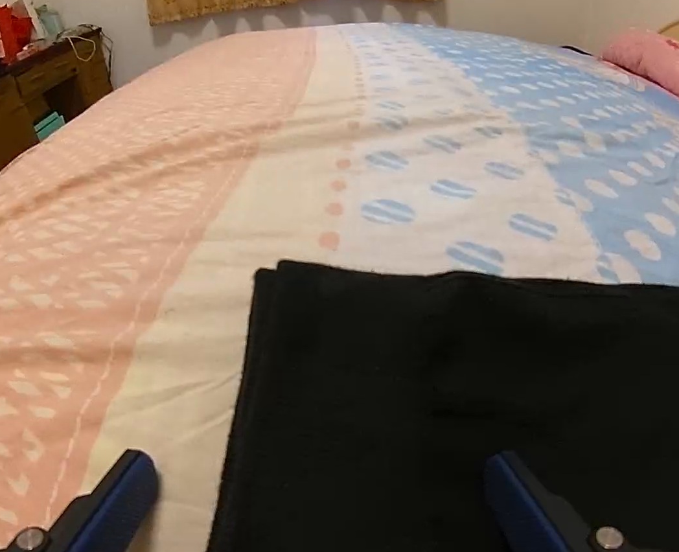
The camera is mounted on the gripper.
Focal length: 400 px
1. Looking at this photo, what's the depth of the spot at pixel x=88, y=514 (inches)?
Estimated at 2.4 inches.
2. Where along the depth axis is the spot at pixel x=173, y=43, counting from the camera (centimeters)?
Estimated at 184.4 centimeters.
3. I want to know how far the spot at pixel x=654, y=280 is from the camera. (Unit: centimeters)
I'd estimate 18.3 centimeters.
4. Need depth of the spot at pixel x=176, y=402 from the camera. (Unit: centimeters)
Maybe 11.9 centimeters.
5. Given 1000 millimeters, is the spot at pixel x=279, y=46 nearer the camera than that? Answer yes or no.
yes
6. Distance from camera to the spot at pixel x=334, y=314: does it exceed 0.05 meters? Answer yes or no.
yes
